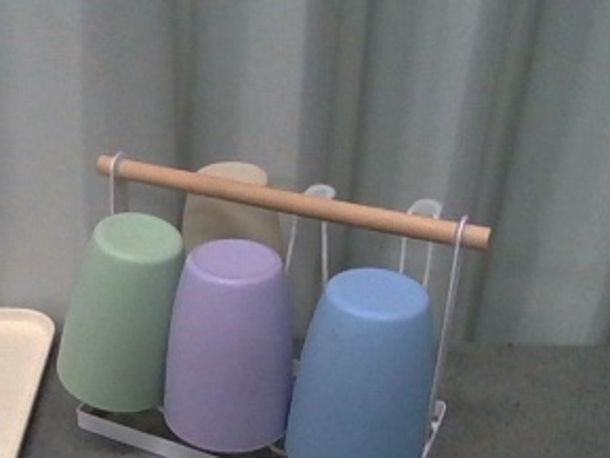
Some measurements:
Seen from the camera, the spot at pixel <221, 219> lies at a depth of 56.8 cm.
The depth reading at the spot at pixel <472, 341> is 77.3 cm.
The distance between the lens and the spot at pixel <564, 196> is 70.8 cm.
